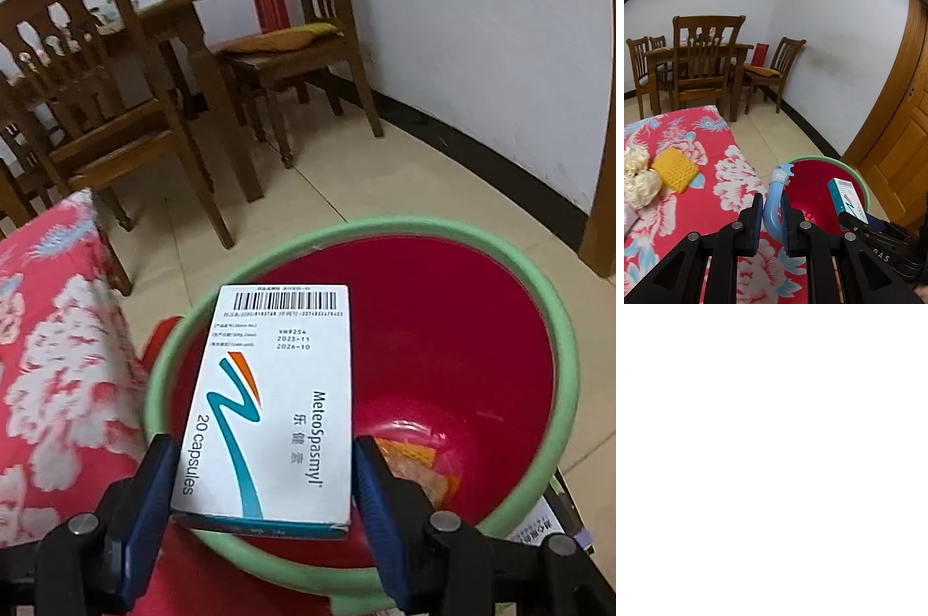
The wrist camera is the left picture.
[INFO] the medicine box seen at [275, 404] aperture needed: 4.9 cm
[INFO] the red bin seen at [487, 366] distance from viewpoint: 29.0 cm
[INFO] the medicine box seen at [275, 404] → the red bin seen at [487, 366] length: 24.2 cm
